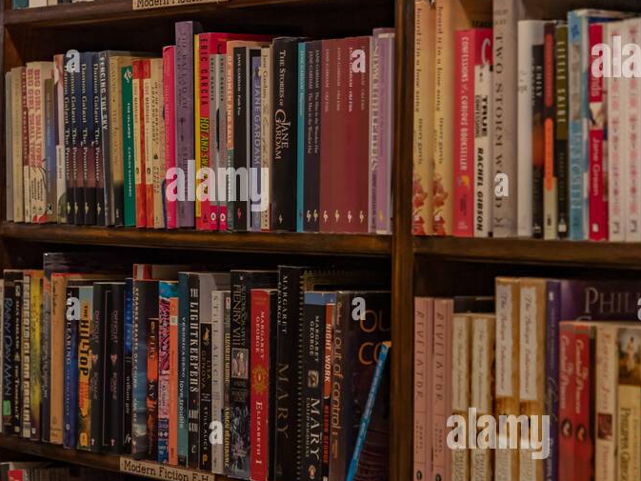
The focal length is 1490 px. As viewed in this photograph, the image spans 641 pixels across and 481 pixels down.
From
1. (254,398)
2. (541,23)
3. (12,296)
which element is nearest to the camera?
(541,23)

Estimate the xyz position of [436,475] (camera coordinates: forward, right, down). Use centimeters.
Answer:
(197, 15, 31)

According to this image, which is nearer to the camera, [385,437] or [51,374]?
[385,437]

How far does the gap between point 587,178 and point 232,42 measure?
65cm

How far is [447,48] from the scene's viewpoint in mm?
1944

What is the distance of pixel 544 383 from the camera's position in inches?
72.4

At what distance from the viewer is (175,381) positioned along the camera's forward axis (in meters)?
2.31

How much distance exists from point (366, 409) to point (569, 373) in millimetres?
341

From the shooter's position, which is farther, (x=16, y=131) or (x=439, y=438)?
(x=16, y=131)

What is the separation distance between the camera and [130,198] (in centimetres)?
239

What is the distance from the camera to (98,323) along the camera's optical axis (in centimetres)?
242

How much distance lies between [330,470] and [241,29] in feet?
2.68

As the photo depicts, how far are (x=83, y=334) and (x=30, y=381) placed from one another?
18 cm

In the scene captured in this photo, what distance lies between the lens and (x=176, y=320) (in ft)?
7.56

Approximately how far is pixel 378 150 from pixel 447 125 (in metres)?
0.12

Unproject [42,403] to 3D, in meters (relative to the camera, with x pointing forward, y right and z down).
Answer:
(2.54, -0.48, 0.28)

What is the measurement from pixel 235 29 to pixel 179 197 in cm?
37

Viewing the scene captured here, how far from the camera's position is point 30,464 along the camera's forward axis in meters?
2.61

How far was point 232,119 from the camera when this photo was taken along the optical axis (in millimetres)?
2220

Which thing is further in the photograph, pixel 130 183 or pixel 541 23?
pixel 130 183

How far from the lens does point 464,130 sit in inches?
75.8

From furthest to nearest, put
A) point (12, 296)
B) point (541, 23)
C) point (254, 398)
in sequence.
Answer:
point (12, 296), point (254, 398), point (541, 23)

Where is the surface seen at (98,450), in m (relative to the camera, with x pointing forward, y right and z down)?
(2.42, -0.36, 0.34)
